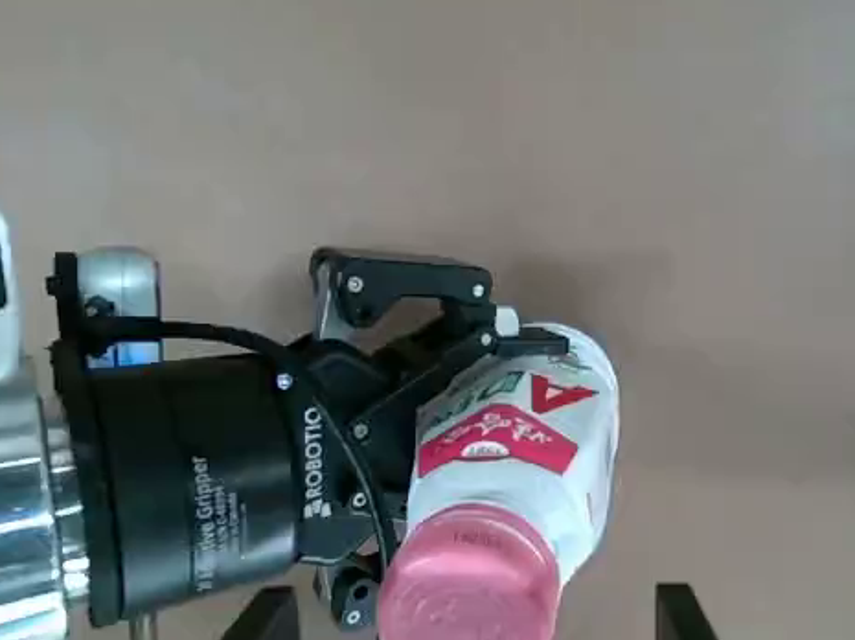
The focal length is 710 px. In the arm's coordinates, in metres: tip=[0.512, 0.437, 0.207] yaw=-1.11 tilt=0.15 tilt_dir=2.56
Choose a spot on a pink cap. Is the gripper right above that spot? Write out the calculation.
Pink cap: pixel (471, 585)
Where the gripper would land: (486, 585)
Offset right in the image ≈ -0.003 m
Offset up in the image ≈ 0.000 m
Image right, in the arm's axes = (cos(yaw), sin(yaw)) = (cos(-1.11), sin(-1.11)) = (0.445, -0.896)
Image up, in the arm's axes = (-sin(yaw), cos(yaw)) = (0.896, 0.445)
Move = offset right × image right + offset up × image up = -0.003 × (0.445, -0.896) + 0.000 × (0.896, 0.445) = (-0.001, 0.003) m
New position = tip + move = (0.512, 0.437) + (-0.001, 0.003) = (0.511, 0.440) m
Distance to move = √((-0.001)² + 0.003²) = 0.003 m
Lined up (within 0.02 m)? 0.003 < 0.02, so yes
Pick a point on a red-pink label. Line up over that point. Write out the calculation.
Red-pink label: pixel (501, 433)
Where the gripper would land: (486, 585)
Offset right in the image ≈ -0.005 m (measured in the arm's xy plane; from this camera angle, the point appears right of the landing spot)
Offset up in the image ≈ 0.019 m
Image right, in the arm's axes = (cos(yaw), sin(yaw)) = (cos(-1.11), sin(-1.11)) = (0.445, -0.896)
Image up, in the arm's axes = (-sin(yaw), cos(yaw)) = (0.896, 0.445)
Move = offset right × image right + offset up × image up = -0.005 × (0.445, -0.896) + 0.019 × (0.896, 0.445) = (0.015, 0.013) m
New position = tip + move = (0.512, 0.437) + (0.015, 0.013) = (0.527, 0.450) m
Distance to move = √(0.015² + 0.013²) = 0.01985 m
Lined up before moving (within 0.02 m)? 0.01985 < 0.02, so yes
